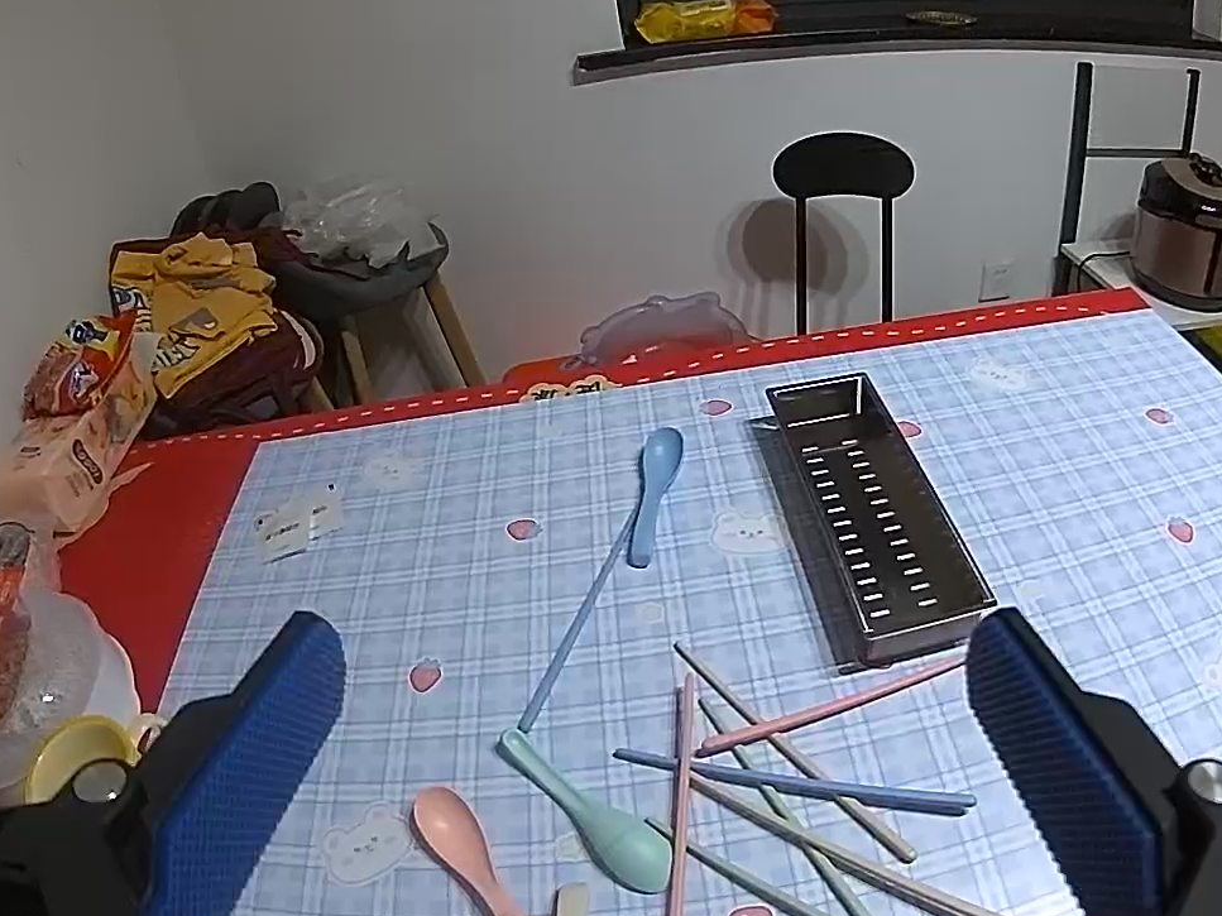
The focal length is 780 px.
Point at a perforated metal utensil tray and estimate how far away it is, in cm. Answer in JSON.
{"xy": [913, 589], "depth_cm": 54.5}
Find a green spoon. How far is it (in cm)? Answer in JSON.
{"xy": [626, 845], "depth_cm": 39.8}
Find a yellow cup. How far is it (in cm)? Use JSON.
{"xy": [91, 738], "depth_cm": 39.2}
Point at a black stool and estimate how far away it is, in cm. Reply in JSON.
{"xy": [835, 162], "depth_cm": 128.6}
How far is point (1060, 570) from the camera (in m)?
0.536
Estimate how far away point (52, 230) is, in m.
0.830
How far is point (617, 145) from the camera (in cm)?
140.4
